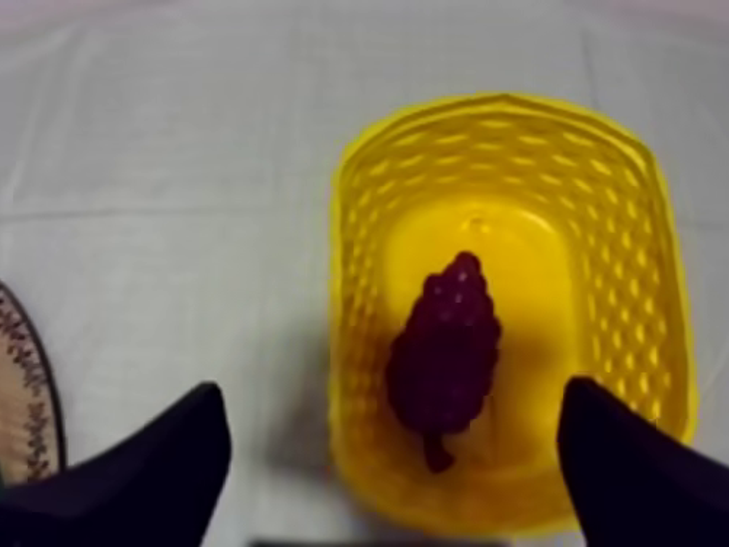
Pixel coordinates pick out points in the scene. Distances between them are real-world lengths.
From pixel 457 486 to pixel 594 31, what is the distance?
1.222 ft

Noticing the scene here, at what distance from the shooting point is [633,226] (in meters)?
0.292

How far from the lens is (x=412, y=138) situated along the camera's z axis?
296 millimetres

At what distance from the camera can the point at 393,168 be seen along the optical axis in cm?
31.2

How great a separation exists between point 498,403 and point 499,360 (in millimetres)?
27

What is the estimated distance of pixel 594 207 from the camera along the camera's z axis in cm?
32.0

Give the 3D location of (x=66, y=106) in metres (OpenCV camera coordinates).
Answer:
(-0.250, -0.136, 0.408)

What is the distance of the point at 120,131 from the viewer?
39.9cm

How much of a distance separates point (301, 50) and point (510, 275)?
0.232 meters

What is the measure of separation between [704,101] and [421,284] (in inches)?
11.52

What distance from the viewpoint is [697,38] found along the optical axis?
41.0 cm

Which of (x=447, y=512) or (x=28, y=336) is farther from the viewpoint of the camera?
(x=28, y=336)

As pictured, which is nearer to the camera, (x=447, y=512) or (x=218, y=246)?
(x=447, y=512)

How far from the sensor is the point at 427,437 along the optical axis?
1.044 ft

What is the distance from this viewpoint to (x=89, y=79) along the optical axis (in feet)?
1.359

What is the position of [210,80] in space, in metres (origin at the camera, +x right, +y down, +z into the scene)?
(-0.121, -0.148, 0.407)

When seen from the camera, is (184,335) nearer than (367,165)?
No

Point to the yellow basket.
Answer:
[354, 277]
